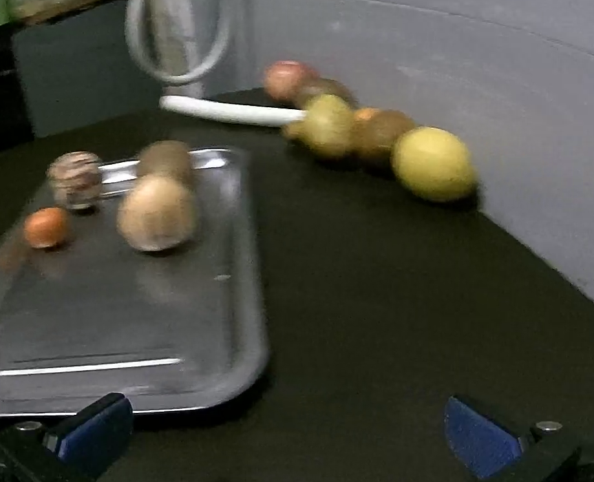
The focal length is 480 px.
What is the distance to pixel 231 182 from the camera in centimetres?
40.8

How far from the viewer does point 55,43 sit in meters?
1.045

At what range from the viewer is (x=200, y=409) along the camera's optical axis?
7.99 inches

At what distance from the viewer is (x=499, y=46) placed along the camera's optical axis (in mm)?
295

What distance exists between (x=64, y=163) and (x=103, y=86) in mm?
905

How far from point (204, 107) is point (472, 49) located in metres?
0.328

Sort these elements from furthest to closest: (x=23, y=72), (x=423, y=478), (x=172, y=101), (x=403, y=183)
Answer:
(x=23, y=72) > (x=172, y=101) > (x=403, y=183) > (x=423, y=478)

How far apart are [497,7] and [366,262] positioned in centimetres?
20.0

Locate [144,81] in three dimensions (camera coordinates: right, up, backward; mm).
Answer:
(-399, 429, -1189)

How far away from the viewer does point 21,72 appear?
1.047 meters

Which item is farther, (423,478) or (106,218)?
(106,218)

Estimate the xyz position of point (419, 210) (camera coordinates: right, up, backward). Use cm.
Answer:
(9.4, 2.4, -36.2)

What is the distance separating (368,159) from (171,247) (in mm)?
176

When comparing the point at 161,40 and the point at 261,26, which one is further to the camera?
the point at 161,40

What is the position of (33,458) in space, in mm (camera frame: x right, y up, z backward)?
(-47, -38, -71)

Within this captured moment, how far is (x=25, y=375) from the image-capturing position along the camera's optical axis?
0.241m

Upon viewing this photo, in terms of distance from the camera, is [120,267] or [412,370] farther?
[120,267]

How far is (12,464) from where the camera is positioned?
69 mm

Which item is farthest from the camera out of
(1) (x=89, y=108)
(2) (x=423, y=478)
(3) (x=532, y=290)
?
(1) (x=89, y=108)

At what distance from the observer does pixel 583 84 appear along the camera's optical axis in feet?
0.781

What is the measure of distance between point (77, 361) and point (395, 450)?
17.9cm

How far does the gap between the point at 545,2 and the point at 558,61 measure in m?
0.039

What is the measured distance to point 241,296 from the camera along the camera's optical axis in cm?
26.8
